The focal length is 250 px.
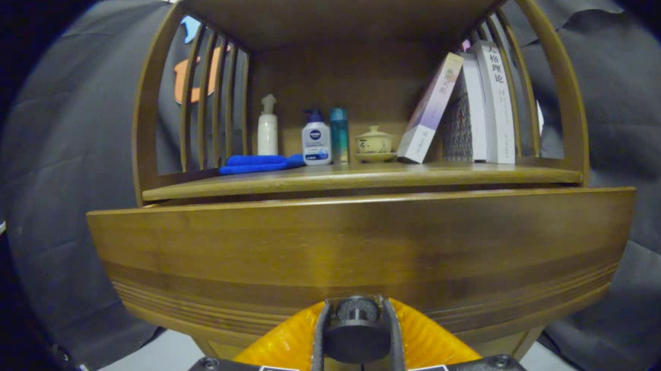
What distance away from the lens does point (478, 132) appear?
13.39 inches

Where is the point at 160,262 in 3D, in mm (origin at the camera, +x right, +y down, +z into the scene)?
(-149, 69, 162)

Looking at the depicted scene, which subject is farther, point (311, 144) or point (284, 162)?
point (311, 144)

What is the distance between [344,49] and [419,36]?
186mm

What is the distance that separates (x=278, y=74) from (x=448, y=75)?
40.4 centimetres

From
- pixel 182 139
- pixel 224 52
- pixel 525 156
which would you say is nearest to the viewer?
pixel 525 156

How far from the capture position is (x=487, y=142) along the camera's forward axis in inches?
13.21

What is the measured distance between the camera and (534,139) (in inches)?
9.88

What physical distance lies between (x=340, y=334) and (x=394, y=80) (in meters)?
0.567

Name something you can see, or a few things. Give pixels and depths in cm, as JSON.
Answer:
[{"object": "blue cloth", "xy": [258, 164], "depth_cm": 41.6}, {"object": "round drawer knob", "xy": [356, 337], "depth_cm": 9.6}, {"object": "small lidded pot", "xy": [374, 143], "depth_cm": 44.4}]

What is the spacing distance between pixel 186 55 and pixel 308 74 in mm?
846

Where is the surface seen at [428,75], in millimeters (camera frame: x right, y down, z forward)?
(219, -305, 491)

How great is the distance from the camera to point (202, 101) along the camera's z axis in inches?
14.58

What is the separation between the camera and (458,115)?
1.281 ft

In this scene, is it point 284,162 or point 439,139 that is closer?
point 284,162

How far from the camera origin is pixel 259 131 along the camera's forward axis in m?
0.527

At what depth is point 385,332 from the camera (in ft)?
0.315

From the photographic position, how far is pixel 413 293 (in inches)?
5.49
